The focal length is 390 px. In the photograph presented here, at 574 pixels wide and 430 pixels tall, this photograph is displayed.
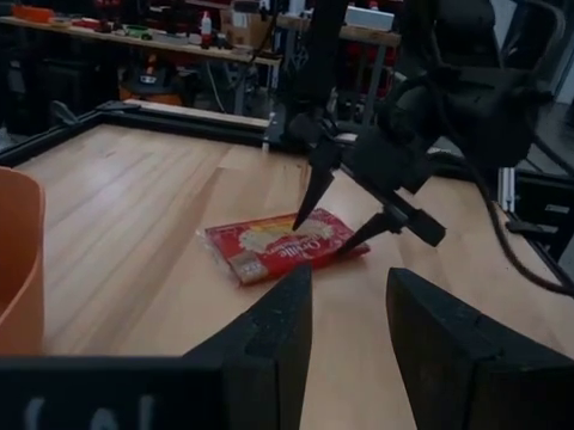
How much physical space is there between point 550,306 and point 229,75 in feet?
10.77

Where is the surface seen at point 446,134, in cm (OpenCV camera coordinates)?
(13.8, -7.0, 32.5)

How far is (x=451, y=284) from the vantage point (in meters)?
0.41

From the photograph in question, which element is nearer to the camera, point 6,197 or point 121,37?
point 6,197

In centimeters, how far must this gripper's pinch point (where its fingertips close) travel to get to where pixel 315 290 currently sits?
27.8

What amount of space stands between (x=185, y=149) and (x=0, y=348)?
1.591 ft

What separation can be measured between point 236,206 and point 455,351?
46.4cm

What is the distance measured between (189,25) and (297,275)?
143.56 inches

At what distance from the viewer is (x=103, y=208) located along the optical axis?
0.47m

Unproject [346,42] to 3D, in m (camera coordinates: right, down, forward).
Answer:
(0.436, -1.261, 2.802)

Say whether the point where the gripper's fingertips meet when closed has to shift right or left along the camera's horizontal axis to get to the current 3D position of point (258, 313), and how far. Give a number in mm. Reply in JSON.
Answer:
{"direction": "left", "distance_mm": 25}

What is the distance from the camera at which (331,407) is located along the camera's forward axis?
0.27 metres

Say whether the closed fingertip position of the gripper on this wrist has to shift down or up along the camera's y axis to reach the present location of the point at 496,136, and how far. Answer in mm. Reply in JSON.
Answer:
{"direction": "up", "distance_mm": 82}

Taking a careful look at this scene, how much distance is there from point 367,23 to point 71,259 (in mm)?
2570

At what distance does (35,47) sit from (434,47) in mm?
3343

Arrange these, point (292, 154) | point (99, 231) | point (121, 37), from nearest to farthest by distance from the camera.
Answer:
point (99, 231) < point (292, 154) < point (121, 37)

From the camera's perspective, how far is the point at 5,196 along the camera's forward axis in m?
0.28

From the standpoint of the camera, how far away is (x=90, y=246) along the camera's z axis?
0.40 m

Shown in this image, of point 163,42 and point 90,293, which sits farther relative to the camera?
point 163,42

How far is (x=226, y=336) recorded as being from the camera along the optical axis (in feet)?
0.22

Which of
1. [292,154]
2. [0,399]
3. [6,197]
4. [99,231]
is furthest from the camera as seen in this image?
[292,154]

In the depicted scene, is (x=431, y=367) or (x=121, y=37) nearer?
(x=431, y=367)

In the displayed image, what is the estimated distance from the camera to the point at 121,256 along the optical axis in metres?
0.39

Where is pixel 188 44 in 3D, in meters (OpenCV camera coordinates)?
(-0.737, -1.285, 2.992)

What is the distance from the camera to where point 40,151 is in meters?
0.59

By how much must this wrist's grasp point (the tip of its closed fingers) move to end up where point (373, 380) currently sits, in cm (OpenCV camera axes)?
(4.8, 10.8, 18.6)

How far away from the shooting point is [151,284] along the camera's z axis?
362 mm
